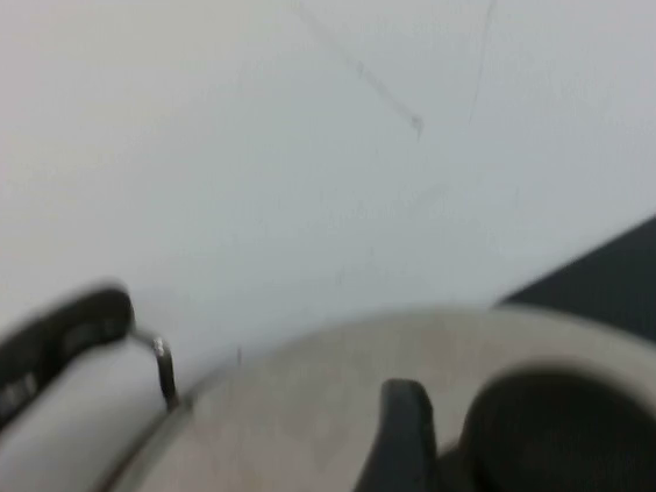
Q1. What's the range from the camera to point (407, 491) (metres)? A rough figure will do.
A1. 0.08m.

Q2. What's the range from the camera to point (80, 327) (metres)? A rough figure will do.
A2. 0.25m.

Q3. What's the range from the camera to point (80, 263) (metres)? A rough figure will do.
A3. 0.28m.

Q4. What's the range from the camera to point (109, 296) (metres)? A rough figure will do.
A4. 0.26m.

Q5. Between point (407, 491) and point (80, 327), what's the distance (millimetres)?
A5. 196mm.

